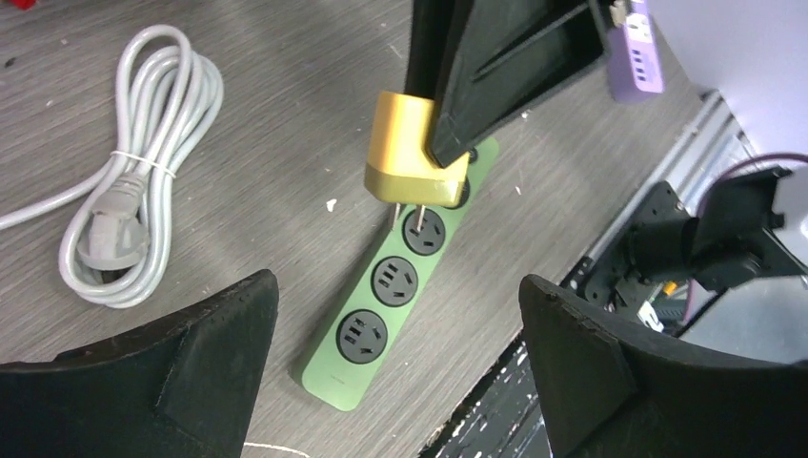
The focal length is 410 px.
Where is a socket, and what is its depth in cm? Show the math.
Position in the image: (393, 281)
Opposite edges: (394, 257), (394, 306)
Span in pixels = 306 − 257 = 49 px
Actual span ≈ 3.5 cm
Distance from the camera = focal length × actual span ÷ span in pixels = 410 × 3.5 ÷ 49 = 29.3 cm
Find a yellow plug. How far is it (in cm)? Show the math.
Position in the image: (405, 178)
Opposite edges: (410, 203), (427, 99)
Span in pixels = √((427 − 410)² + (203 − 99)²) = 105 px
Actual span ≈ 4.3 cm
Distance from the camera = focal length × actual span ÷ span in pixels = 410 × 4.3 ÷ 105 = 16.8 cm
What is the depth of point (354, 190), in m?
0.33
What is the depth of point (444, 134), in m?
0.16
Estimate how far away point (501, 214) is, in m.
0.38
